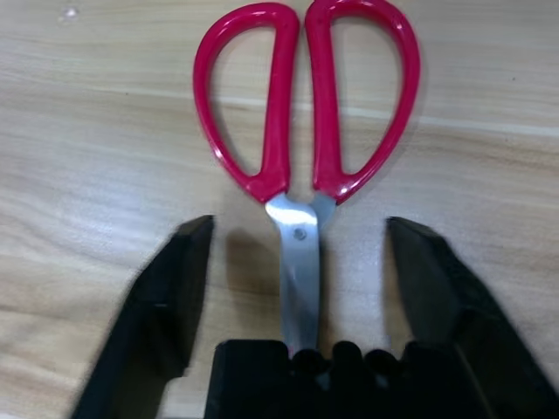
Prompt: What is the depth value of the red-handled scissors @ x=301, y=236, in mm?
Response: Around 122 millimetres

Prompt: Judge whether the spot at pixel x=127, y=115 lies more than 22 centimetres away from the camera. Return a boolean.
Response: False

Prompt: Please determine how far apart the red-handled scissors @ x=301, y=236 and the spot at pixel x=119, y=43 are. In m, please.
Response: Around 0.120 metres

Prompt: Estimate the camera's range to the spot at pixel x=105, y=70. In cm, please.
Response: Around 15.2 centimetres

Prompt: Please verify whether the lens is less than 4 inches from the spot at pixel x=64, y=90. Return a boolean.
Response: False

